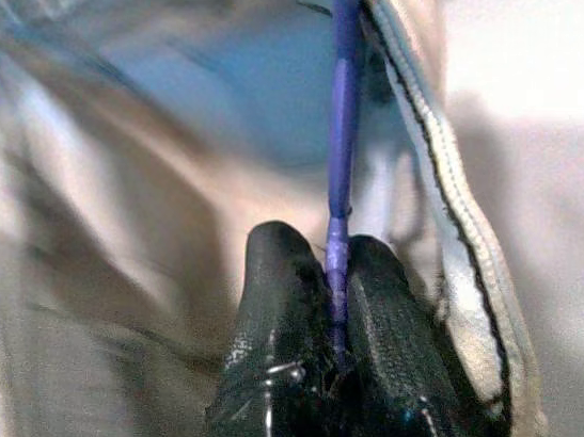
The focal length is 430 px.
(1) How much is the distance from point (261,268) to point (486,326) (cm)? Round it. Leave out the unit.
Solution: 4
(2) Could you work out the distance between point (266,257) and point (340,194) (cm)? Round it. Leave out the unit.
Solution: 2
(3) depth of point (340,194)
In cm, please. Round it. Leave out the unit.
Solution: 8
(4) Give me the depth of point (395,34). In cm, please. Round it. Leave out the unit.
Solution: 7
(5) Tell me how far into the scene point (243,327) sits, measured from the camera. In cm, please. Round it. Leave out the unit.
Solution: 7
(6) distance from camera to point (261,268) (cm)? Round it. Leave out the unit.
Solution: 8
(7) What's the depth of point (486,326) in this frame (cm)? Round it. Leave out the unit.
Solution: 7
